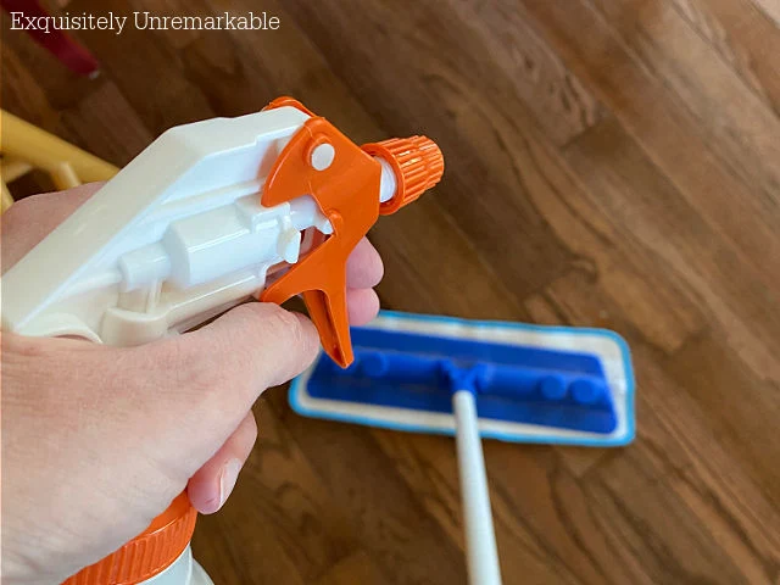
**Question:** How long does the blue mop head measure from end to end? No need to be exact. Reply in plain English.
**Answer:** The maximum extent of the blue mop head is roughly 43 cm.

